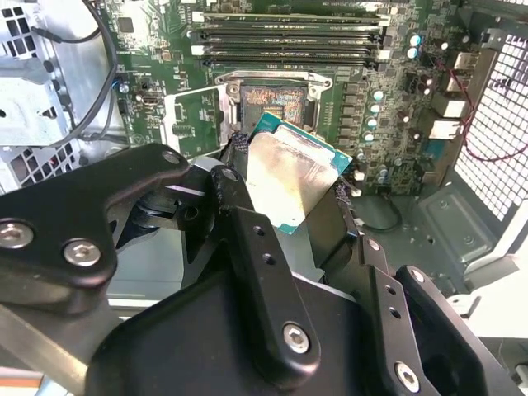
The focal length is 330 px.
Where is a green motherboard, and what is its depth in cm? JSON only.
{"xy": [345, 69], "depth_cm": 27.9}
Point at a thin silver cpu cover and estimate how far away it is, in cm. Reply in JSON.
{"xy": [294, 167], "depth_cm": 14.2}
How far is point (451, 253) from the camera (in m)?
0.249
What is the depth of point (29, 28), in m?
0.269
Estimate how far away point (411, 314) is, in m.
0.103
